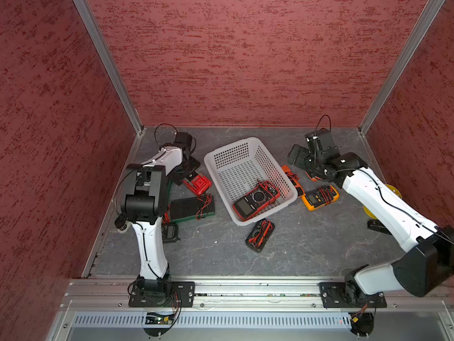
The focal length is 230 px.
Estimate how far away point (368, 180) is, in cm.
51.9
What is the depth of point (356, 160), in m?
0.56
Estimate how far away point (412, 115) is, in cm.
91.9
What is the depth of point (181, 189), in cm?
99.6
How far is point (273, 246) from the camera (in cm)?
85.8
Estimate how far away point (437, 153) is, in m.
0.81
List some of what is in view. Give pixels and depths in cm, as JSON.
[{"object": "large red black multimeter", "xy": [265, 193], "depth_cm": 93.7}, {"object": "green multimeter face down", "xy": [203, 205], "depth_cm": 91.0}, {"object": "yellow black multimeter", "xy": [313, 199], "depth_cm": 93.9}, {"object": "white plastic perforated basket", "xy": [252, 165], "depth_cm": 107.2}, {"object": "black multimeter with red leads", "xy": [259, 236], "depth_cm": 83.3}, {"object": "orange clamp meter", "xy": [294, 177], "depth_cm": 98.3}]
